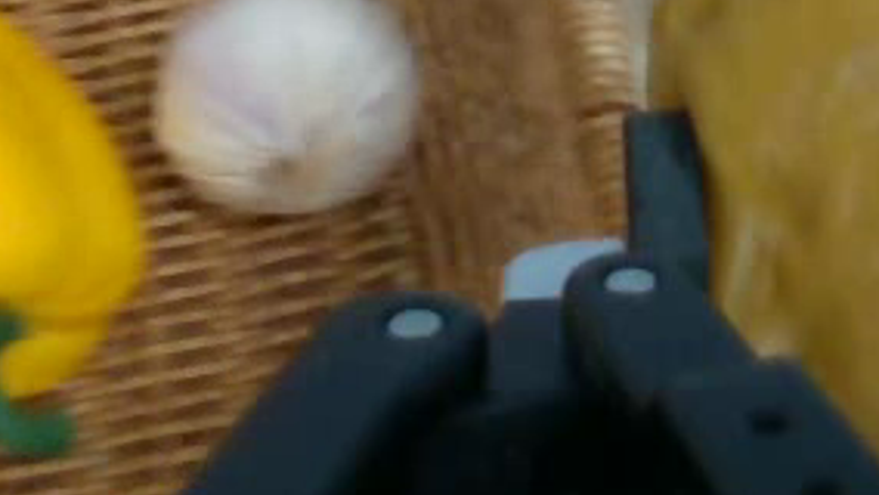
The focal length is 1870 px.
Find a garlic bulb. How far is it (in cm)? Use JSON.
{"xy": [283, 116], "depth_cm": 33.7}
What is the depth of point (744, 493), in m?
0.109
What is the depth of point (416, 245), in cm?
36.8
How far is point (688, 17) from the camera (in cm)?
19.9
